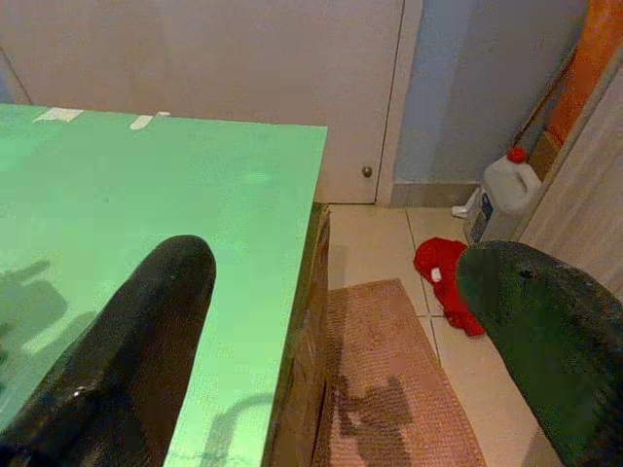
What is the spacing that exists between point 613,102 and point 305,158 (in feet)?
1.43

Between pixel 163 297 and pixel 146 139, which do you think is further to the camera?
pixel 146 139

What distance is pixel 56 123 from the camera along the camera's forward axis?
511 mm

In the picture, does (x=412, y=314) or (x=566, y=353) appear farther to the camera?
(x=412, y=314)

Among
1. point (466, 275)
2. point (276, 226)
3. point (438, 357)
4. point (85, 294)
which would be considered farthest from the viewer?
point (438, 357)

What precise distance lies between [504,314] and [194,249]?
7.1cm

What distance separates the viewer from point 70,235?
356mm

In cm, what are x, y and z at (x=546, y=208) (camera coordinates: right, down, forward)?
(41.4, -3.7, 68.4)

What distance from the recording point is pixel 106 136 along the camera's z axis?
0.49 meters

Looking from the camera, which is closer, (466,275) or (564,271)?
(564,271)

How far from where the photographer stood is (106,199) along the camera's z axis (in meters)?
0.40

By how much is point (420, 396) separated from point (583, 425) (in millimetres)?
789

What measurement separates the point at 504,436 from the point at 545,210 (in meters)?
0.42

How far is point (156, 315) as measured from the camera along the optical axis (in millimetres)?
69

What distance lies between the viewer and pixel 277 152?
1.507ft

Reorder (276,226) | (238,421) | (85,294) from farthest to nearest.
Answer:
1. (276,226)
2. (85,294)
3. (238,421)

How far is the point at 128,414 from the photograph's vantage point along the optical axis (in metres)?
0.06

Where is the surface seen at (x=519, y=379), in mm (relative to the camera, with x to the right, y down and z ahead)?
(45, 32, 84)

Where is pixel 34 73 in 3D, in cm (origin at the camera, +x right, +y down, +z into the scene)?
(-62.9, -35.9, 91.2)

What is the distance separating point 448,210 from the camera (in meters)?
1.10

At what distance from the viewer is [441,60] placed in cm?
84.1

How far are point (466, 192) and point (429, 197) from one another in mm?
96

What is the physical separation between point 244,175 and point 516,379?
1.215 ft
